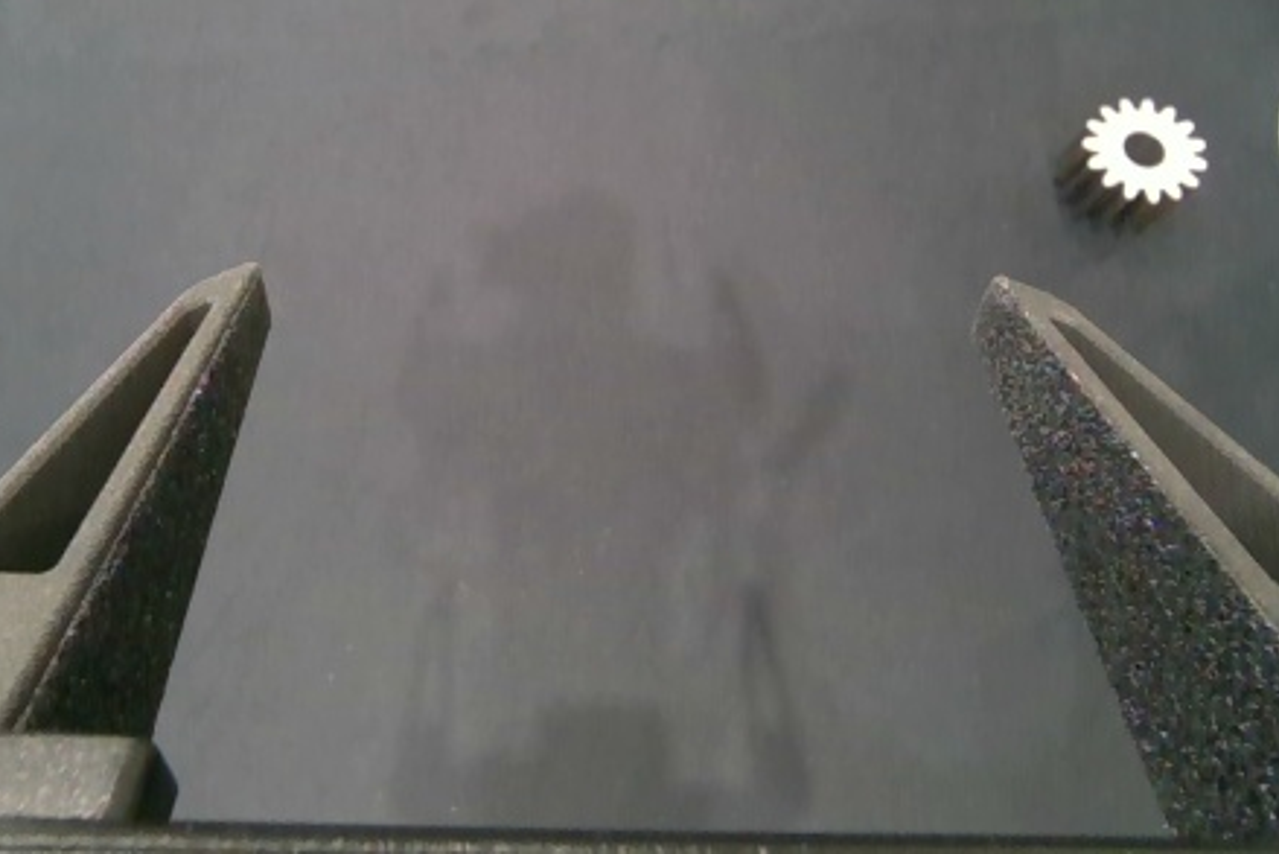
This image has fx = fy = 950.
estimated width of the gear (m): 0.039
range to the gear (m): 0.337
